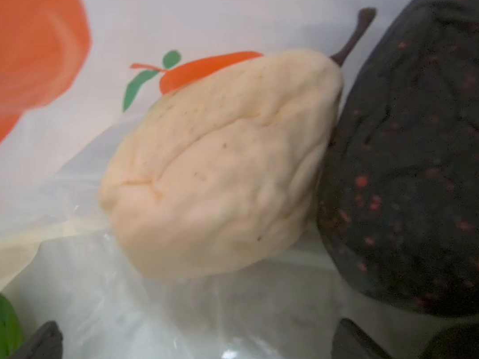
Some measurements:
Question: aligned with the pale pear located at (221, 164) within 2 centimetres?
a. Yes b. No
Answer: b.

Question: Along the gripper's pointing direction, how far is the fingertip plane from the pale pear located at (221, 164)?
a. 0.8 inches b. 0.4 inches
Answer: b.

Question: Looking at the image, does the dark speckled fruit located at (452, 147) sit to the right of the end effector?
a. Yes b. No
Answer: a.

